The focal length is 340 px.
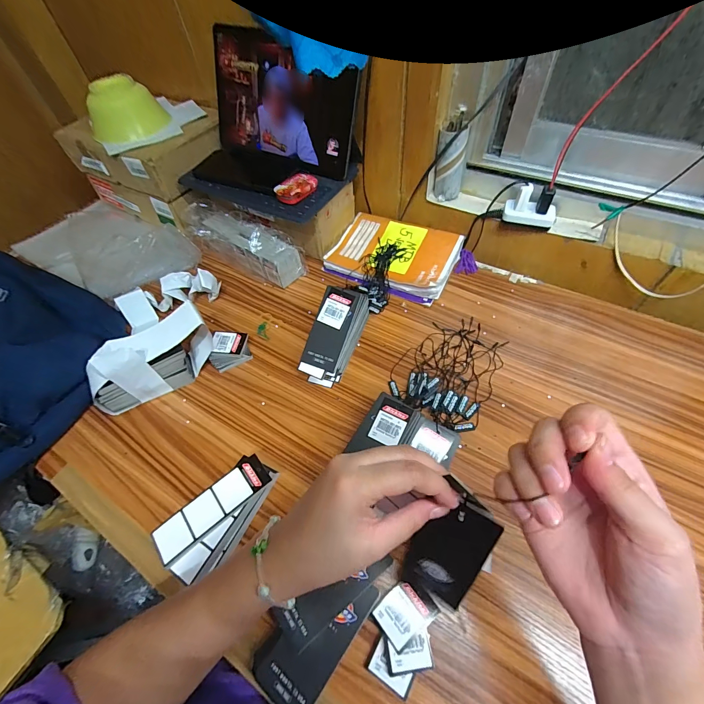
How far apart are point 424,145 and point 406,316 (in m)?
0.26

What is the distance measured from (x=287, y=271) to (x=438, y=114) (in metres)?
0.31

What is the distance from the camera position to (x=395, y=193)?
0.59 meters

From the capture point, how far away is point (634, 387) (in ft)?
1.40

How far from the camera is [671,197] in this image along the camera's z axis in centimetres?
45.9

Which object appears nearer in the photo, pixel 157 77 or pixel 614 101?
pixel 614 101

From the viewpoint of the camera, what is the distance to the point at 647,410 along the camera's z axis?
408 millimetres

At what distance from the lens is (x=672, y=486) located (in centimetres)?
36.2

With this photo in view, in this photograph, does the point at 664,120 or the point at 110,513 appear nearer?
the point at 110,513

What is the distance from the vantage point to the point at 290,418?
1.425ft

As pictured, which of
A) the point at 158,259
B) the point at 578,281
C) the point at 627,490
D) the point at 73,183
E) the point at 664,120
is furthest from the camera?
the point at 73,183

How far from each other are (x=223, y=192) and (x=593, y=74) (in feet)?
1.80

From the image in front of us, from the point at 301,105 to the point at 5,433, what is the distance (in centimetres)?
57.9

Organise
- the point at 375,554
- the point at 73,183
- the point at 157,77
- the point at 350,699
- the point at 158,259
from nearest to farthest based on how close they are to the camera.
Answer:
the point at 375,554 → the point at 350,699 → the point at 158,259 → the point at 157,77 → the point at 73,183

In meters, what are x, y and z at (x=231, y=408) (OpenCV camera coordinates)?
(-0.161, 0.076, 0.449)

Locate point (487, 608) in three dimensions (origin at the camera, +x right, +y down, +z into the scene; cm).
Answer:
(12.5, 23.7, 31.1)

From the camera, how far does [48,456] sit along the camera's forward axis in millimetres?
425

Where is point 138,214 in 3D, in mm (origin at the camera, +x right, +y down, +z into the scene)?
(-438, -283, 692)

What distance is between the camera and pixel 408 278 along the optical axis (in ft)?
1.80

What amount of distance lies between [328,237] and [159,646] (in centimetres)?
53.9

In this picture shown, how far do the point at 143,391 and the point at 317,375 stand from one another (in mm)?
228

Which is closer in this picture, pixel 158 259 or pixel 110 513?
pixel 110 513

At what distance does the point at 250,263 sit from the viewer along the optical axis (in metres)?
0.59
